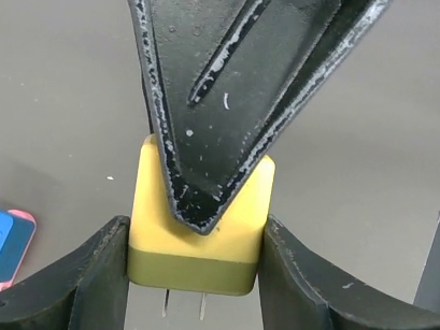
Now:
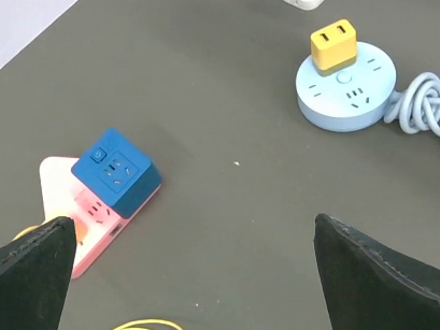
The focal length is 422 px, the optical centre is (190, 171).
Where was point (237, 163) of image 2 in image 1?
[111, 178]
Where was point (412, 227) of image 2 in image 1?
[296, 194]
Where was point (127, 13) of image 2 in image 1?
out of view
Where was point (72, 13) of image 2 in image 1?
out of view
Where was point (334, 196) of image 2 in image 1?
hidden
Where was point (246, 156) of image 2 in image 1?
[118, 167]
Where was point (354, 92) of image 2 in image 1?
hidden
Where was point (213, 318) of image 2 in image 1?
out of view
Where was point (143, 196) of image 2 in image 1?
[19, 251]
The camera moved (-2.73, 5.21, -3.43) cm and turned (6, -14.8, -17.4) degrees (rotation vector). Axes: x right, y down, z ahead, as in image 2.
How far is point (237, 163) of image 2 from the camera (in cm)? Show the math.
Same point in image 1: (111, 178)
Lens distortion: small
Without the rotation = (111, 178) rotated by (-6, 14.8, 17.4) degrees = (214, 214)
Parallax in y = 214 - 163 = 51 px
Pixels from centre = 214 - 171 = 43 px
Depth = (focal length × move down - pixels from centre × move ahead) / parallax = (422 × 5.21 - 43 × (-3.43)) / 51 = (2198.62 - (-147.49)) / 51 = 2346.11 / 51 = 46.0 cm
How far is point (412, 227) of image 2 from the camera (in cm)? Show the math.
Same point in image 1: (296, 194)
Lens distortion: small
Without the rotation = (296, 194) rotated by (-6, 14.8, 17.4) degrees = (403, 296)
Parallax in y = 296 - 227 = 69 px
Pixels from centre = 296 - 171 = 125 px
Depth = (focal length × move down - pixels from centre × move ahead) / parallax = (422 × 5.21 - 125 × (-3.43)) / 69 = (2198.62 - (-428.75)) / 69 = 2627.37 / 69 = 38.1 cm
